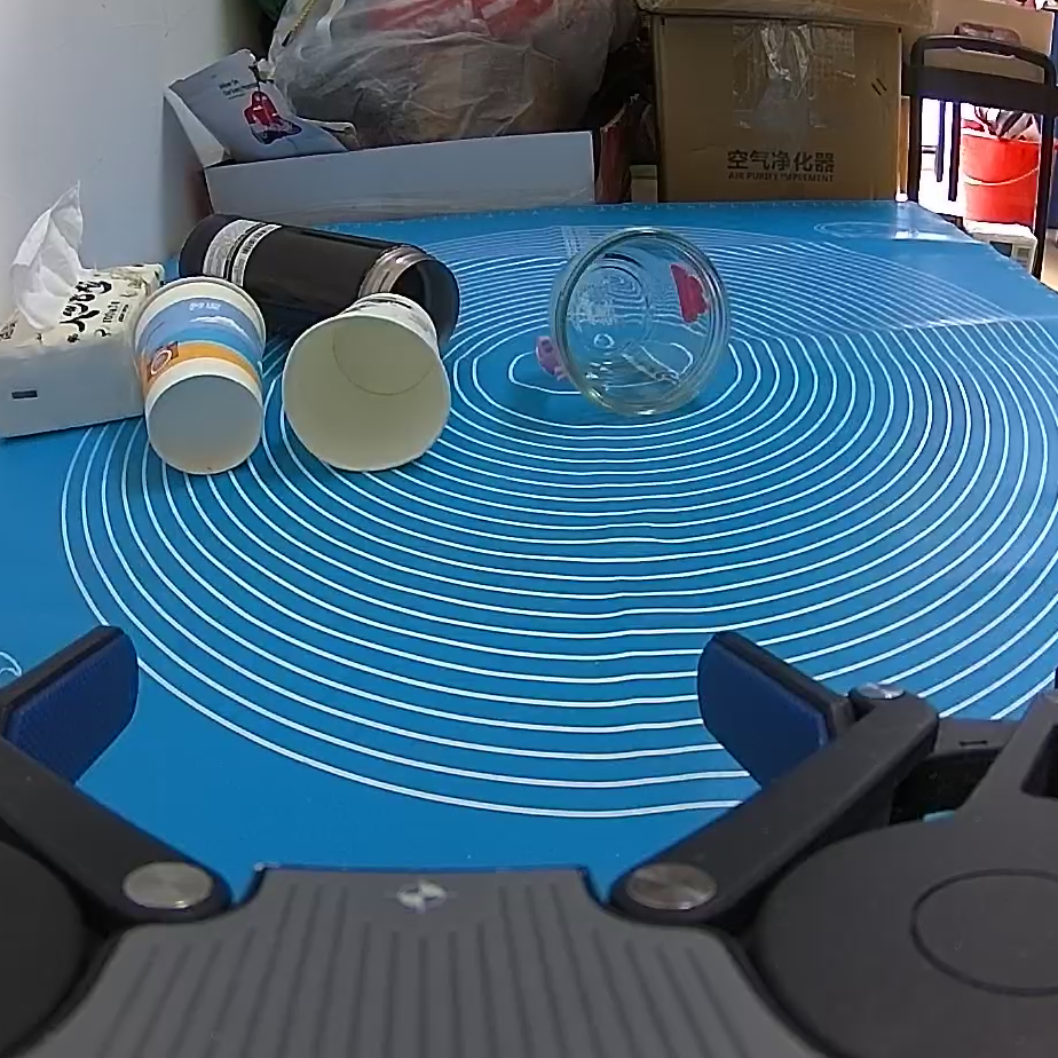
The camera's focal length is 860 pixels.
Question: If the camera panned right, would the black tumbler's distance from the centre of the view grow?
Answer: Yes

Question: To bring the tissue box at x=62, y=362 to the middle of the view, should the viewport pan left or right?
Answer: Left

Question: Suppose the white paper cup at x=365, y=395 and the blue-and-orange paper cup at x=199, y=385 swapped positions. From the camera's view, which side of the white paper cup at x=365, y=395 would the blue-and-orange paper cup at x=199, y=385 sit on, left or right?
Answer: Right

